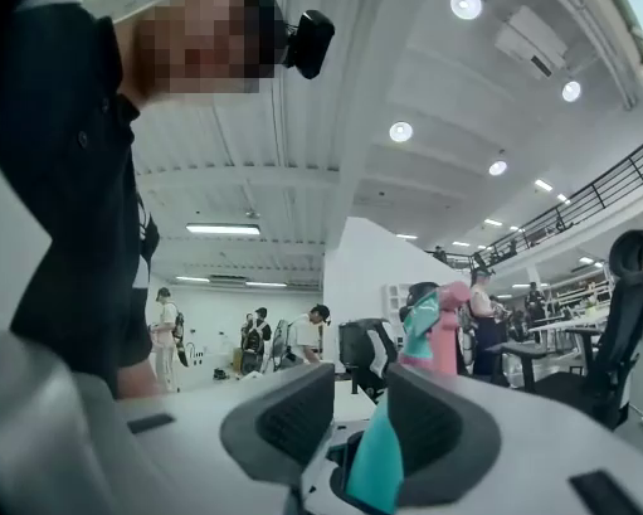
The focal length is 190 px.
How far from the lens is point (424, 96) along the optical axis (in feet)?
10.363

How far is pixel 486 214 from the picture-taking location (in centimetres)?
509.2

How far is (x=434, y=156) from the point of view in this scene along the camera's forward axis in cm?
460.7

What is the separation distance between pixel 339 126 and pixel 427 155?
454.4 centimetres

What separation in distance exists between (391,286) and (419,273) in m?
0.932

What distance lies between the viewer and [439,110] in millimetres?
3356

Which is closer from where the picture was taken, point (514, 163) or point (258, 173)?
point (258, 173)

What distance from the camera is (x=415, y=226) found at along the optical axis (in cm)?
721.3

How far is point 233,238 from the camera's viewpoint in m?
3.858

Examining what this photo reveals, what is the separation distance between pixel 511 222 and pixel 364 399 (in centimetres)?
857.3

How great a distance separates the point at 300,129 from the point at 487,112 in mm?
4969

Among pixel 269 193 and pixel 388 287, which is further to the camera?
pixel 388 287

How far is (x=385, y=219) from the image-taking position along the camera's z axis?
7.132m

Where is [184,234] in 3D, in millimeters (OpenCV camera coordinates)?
(-2897, -492, 3725)

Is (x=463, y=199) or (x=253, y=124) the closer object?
(x=253, y=124)

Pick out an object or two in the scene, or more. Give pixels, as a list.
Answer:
- bottle (380, 453)

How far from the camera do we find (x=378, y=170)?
5.382 meters

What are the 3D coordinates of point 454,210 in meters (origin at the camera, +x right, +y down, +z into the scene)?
(5.184, -1.950, 6.271)
